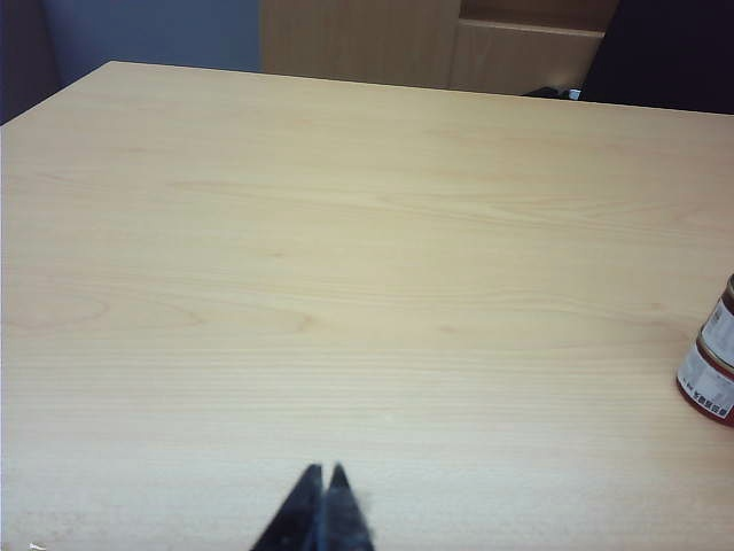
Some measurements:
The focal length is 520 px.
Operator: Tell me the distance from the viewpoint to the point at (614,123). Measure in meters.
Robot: 0.783 meters.
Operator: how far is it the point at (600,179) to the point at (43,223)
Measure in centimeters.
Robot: roughly 55.4 centimeters
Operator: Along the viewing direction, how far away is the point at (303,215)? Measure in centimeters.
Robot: That's 46.4 centimeters.
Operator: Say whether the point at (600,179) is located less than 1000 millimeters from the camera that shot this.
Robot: yes
